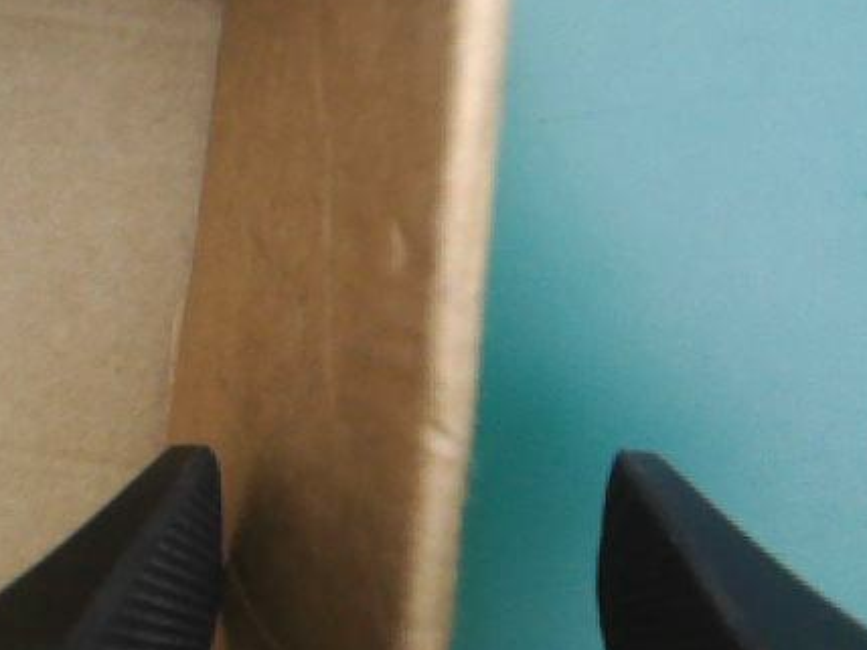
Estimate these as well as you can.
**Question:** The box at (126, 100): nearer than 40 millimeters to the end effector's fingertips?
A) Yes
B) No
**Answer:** B) No

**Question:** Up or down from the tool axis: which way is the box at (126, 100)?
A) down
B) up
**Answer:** B) up

